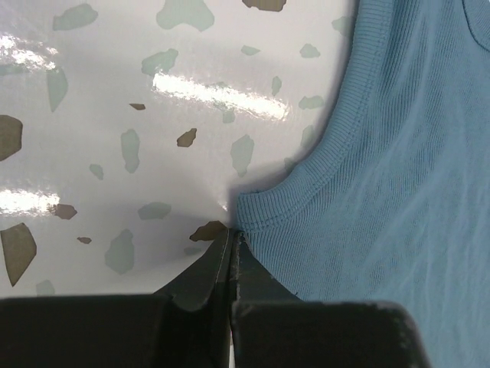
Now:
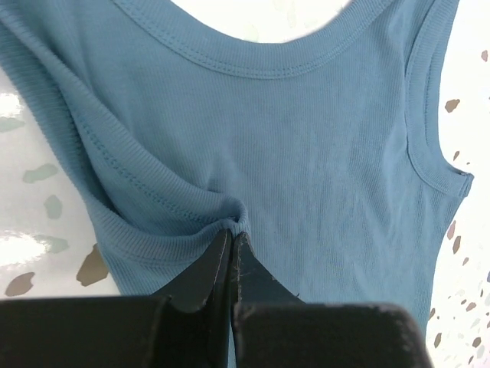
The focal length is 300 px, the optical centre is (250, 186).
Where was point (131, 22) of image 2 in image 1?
out of view
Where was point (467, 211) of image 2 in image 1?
out of view
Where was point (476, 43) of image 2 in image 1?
out of view
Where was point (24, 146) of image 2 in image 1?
[312, 74]
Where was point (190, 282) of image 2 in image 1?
on the gripper
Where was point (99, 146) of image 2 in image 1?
[365, 92]
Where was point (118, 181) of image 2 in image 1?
[365, 127]
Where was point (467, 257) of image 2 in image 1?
out of view
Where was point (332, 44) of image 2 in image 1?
out of view
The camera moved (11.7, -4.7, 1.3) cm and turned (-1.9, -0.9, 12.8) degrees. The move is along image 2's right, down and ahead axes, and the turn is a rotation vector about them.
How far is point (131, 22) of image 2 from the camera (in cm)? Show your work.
Same point in image 1: out of view, so can't triangulate
Depth by eye ≈ 13.4 cm
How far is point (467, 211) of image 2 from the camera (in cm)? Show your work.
Same point in image 1: out of view, so can't triangulate
Depth by eye ≈ 29.8 cm
